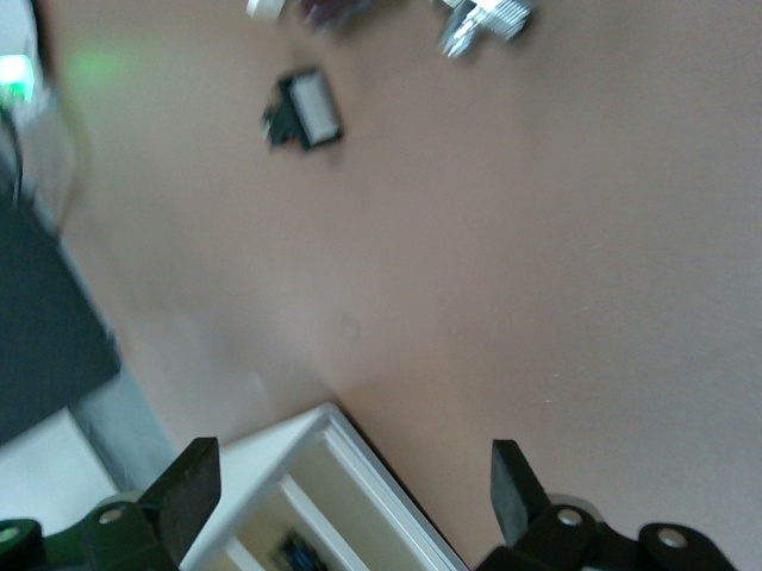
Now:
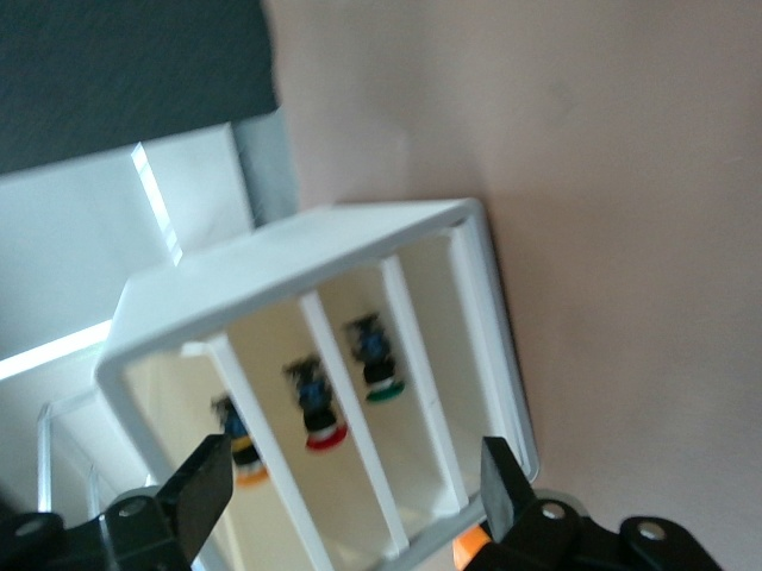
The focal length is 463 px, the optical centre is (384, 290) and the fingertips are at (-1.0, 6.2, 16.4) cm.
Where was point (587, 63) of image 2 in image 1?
[356, 300]
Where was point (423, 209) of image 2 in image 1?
[294, 426]
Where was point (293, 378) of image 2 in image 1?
out of view
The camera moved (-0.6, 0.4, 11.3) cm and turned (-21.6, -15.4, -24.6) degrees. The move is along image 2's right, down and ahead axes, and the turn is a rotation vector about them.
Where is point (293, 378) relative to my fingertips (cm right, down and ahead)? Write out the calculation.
Same point in image 1: out of view, so can't triangulate
Depth by eye ≈ 39.2 cm
Right of the camera = (x - centre x) × depth / focal length = (293 - 384) × 39.2 / 463 = -7.7 cm
Down from the camera = (y - centre y) × depth / focal length = (378 - 290) × 39.2 / 463 = 7.5 cm
Offset = (right, down, depth) - fingertips = (-7.7, 7.5, 39.2) - (-1.0, 6.2, 16.4) = (-6.7, 1.3, 22.8) cm
Would the fingertips close on that exact spot? no
